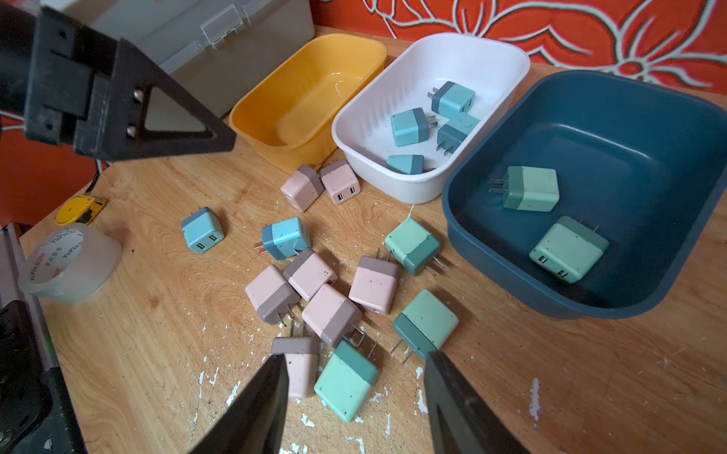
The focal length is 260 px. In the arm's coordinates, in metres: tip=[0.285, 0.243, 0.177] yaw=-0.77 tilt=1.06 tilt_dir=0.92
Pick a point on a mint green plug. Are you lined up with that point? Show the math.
Mint green plug: at (571, 246)
Going straight down, the gripper lands at: (391, 388)
Offset right in the picture ≈ 0.170 m
Offset up in the picture ≈ 0.101 m
Picture right, in the arm's axes = (cos(yaw), sin(yaw)) = (cos(-0.77), sin(-0.77)) = (0.718, -0.696)
Picture up, in the arm's axes = (-sin(yaw), cos(yaw)) = (0.696, 0.718)
Move = offset right × picture right + offset up × picture up = 0.170 × (0.718, -0.696) + 0.101 × (0.696, 0.718) = (0.192, -0.046) m
New position = tip + move = (0.285, 0.243) + (0.192, -0.046) = (0.477, 0.197) m
Distance to move = √(0.192² + (-0.046)²) = 0.197 m
Lined up (within 0.02 m)? 0.197 ≥ 0.02, so no
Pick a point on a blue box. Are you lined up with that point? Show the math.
Blue box: at (200, 226)
Going straight down, the gripper lands at: (391, 388)
Offset right in the picture ≈ -0.239 m
Offset up in the picture ≈ 0.169 m
Picture right, in the arm's axes = (cos(yaw), sin(yaw)) = (cos(-0.77), sin(-0.77)) = (0.718, -0.696)
Picture up, in the arm's axes = (-sin(yaw), cos(yaw)) = (0.696, 0.718)
Move = offset right × picture right + offset up × picture up = -0.239 × (0.718, -0.696) + 0.169 × (0.696, 0.718) = (-0.054, 0.288) m
New position = tip + move = (0.285, 0.243) + (-0.054, 0.288) = (0.231, 0.531) m
Distance to move = √((-0.054)² + 0.288²) = 0.293 m
Lined up (within 0.02 m)? 0.293 ≥ 0.02, so no
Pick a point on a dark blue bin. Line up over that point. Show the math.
Dark blue bin: at (632, 140)
Going straight down, the gripper lands at: (391, 388)
Offset right in the picture ≈ 0.286 m
Offset up in the picture ≈ 0.221 m
Picture right, in the arm's axes = (cos(yaw), sin(yaw)) = (cos(-0.77), sin(-0.77)) = (0.718, -0.696)
Picture up, in the arm's axes = (-sin(yaw), cos(yaw)) = (0.696, 0.718)
Move = offset right × picture right + offset up × picture up = 0.286 × (0.718, -0.696) + 0.221 × (0.696, 0.718) = (0.359, -0.040) m
New position = tip + move = (0.285, 0.243) + (0.359, -0.040) = (0.644, 0.203) m
Distance to move = √(0.359² + (-0.040)²) = 0.361 m
Lined up before moving (within 0.02 m)? 0.361 ≥ 0.02, so no
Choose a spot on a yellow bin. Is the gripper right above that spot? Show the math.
Yellow bin: at (281, 117)
Going straight down, the gripper lands at: (391, 388)
Offset right in the picture ≈ -0.170 m
Offset up in the picture ≈ 0.385 m
Picture right, in the arm's axes = (cos(yaw), sin(yaw)) = (cos(-0.77), sin(-0.77)) = (0.718, -0.696)
Picture up, in the arm's axes = (-sin(yaw), cos(yaw)) = (0.696, 0.718)
Move = offset right × picture right + offset up × picture up = -0.170 × (0.718, -0.696) + 0.385 × (0.696, 0.718) = (0.146, 0.395) m
New position = tip + move = (0.285, 0.243) + (0.146, 0.395) = (0.431, 0.638) m
Distance to move = √(0.146² + 0.395²) = 0.421 m
Lined up (within 0.02 m)? 0.421 ≥ 0.02, so no
